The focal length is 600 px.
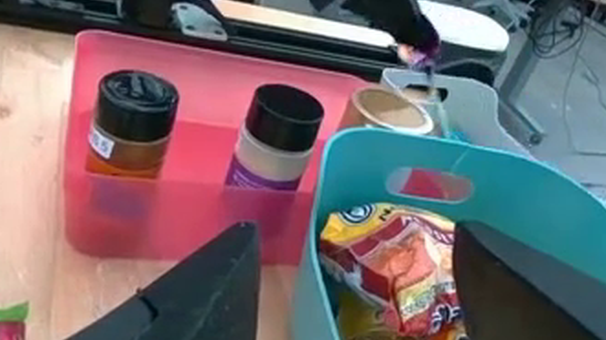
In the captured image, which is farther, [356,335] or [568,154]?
[568,154]

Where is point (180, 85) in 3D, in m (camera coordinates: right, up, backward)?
(-0.106, 0.074, -0.506)

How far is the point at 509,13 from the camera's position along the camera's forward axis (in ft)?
12.276

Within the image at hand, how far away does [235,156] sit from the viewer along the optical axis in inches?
14.76

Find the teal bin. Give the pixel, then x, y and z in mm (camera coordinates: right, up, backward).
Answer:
[566,216], at (164, -29, -370)

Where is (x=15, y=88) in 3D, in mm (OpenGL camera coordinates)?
(-236, 67, -478)

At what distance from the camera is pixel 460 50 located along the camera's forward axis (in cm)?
196.5

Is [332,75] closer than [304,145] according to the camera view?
No

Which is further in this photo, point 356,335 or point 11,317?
point 356,335

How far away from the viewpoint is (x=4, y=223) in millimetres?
360

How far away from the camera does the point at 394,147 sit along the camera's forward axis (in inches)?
14.18

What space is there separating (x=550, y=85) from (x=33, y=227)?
400.7cm

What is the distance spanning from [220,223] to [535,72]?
13.245ft

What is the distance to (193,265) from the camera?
0.084 meters

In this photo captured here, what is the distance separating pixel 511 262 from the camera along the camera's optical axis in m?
0.086

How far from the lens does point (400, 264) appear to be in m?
0.287

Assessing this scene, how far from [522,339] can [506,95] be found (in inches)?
131.40

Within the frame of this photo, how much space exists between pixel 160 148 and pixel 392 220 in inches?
5.46
